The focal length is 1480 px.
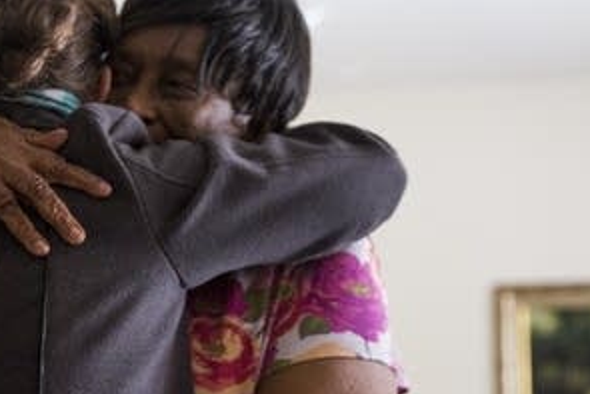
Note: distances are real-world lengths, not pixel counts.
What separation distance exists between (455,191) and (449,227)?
0.49 ft

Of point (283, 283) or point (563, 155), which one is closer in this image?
point (283, 283)

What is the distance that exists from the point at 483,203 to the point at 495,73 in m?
0.52

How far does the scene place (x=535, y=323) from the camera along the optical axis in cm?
591

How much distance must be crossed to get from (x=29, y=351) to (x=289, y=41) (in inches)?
22.3

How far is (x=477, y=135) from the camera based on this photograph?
6.11 metres

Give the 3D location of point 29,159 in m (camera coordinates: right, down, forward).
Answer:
(-0.21, -0.03, 1.13)

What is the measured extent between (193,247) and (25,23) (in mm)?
254

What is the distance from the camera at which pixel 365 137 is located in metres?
1.27

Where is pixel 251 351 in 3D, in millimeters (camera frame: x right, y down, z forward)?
(-36, 128, 1227)

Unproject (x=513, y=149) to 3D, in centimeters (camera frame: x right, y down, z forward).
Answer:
(88, -19, 607)

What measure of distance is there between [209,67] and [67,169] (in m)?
0.36

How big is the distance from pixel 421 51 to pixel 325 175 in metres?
4.62

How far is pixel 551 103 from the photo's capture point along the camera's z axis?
608 centimetres

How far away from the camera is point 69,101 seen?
4.02 ft

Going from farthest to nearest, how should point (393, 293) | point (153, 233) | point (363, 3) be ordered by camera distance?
point (393, 293) → point (363, 3) → point (153, 233)

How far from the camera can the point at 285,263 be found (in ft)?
4.07

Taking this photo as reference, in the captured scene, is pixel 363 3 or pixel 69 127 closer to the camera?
pixel 69 127

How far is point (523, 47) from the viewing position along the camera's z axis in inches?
224

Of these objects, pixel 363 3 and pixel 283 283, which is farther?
pixel 363 3

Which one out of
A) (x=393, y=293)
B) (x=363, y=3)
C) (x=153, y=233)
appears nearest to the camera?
(x=153, y=233)

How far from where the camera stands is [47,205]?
3.61 feet

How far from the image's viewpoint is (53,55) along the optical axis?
123cm
